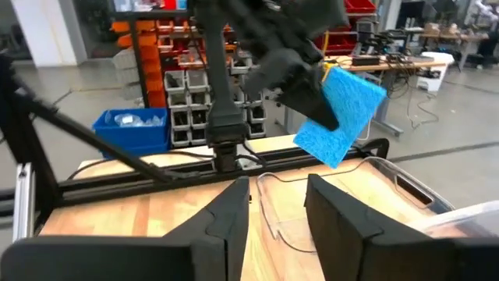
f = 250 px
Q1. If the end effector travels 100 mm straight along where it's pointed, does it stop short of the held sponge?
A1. yes

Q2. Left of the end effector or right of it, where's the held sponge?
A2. right

